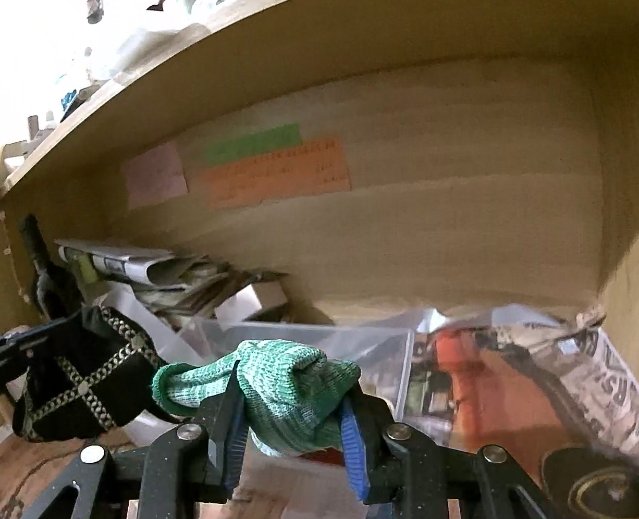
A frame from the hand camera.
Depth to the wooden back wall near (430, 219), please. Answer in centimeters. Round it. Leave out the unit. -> 35
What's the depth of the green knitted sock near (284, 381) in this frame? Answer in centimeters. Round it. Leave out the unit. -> 9
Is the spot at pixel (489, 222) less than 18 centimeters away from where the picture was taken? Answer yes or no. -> no
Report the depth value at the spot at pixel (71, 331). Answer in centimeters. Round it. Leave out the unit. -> 15
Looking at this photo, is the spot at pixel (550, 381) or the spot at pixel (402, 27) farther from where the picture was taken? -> spot at pixel (550, 381)
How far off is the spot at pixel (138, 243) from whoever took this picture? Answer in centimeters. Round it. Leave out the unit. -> 50
